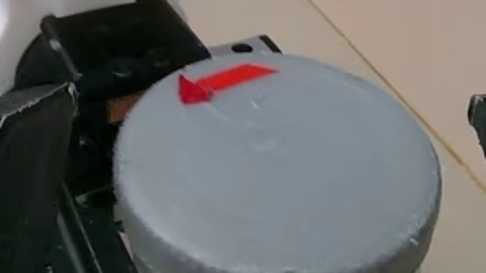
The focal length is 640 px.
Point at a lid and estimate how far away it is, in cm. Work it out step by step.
Pixel: (277, 184)
Edges: (119, 190), (439, 190)
Size in the image = 439 - 119 = 320 px
Real size ~ 4.6 cm
Depth = focal length * real size / size in the image = 640 * 4.6 / 320 = 9.2 cm
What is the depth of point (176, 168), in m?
0.090
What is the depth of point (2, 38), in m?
0.169
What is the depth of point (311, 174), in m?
0.090
